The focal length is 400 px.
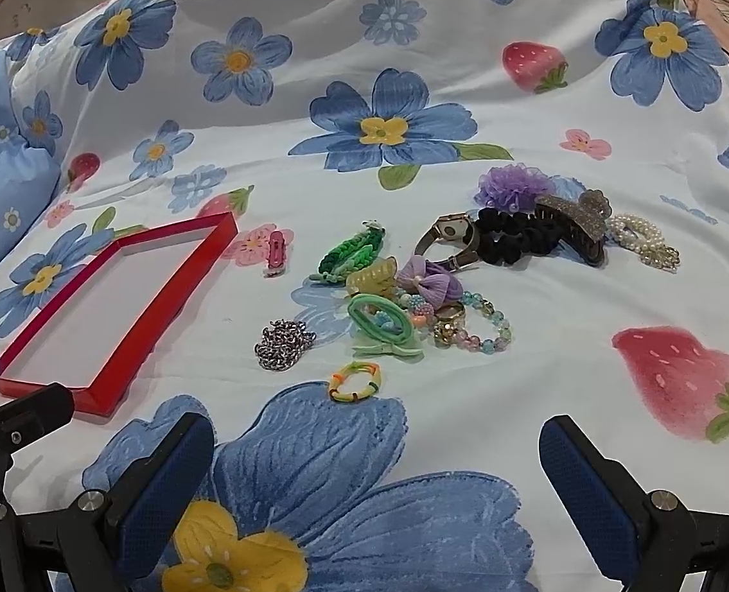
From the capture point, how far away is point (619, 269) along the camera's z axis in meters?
0.282

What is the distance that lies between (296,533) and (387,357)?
0.421ft

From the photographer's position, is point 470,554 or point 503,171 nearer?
point 470,554

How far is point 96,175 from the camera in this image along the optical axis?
0.679 meters

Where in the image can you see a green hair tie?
[382,320]

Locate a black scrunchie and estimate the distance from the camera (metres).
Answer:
(507,239), 0.305 metres

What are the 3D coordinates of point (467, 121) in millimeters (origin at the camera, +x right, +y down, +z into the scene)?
(159, -274, 560)

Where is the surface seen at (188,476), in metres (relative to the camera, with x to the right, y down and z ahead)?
(-0.048, 0.048, 0.091)

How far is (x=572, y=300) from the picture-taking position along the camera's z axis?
10.47 inches

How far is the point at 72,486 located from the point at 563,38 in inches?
32.48

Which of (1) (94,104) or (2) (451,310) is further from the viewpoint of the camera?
(1) (94,104)

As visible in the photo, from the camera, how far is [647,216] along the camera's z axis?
33.8 centimetres

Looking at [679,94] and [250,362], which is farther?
[679,94]

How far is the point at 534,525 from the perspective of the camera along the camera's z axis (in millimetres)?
148

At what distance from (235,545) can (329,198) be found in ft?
1.252

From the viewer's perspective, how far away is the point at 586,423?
179 mm

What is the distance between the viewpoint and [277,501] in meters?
0.165

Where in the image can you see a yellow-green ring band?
[354,381]

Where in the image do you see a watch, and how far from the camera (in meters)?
(449, 233), 0.351 meters

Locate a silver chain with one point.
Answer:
[284,345]

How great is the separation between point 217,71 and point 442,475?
70.7 cm

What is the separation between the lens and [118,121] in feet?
2.109
